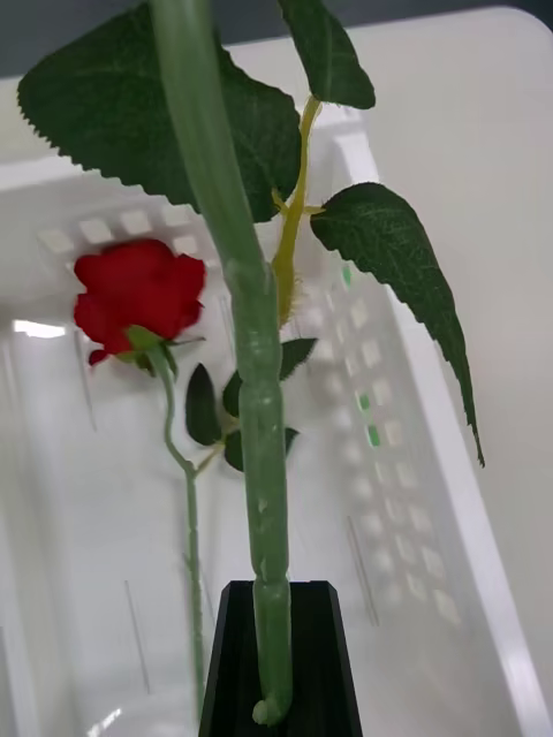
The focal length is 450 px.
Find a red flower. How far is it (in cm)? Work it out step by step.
Location: (150, 285)
Edge pixels: (74, 314), (204, 272)
Apparent size = sqrt((204 - 74)^2 + (314 - 272)^2) = 137 px
Physical size: about 8.3 cm
Depth = focal length * physical size / apparent size = 450 * 8.3 / 137 = 27.3 cm
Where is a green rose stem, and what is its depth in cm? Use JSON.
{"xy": [160, 364], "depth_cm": 30.3}
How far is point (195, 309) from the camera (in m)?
0.298
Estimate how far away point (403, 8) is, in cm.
39.0
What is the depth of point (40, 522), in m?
0.302
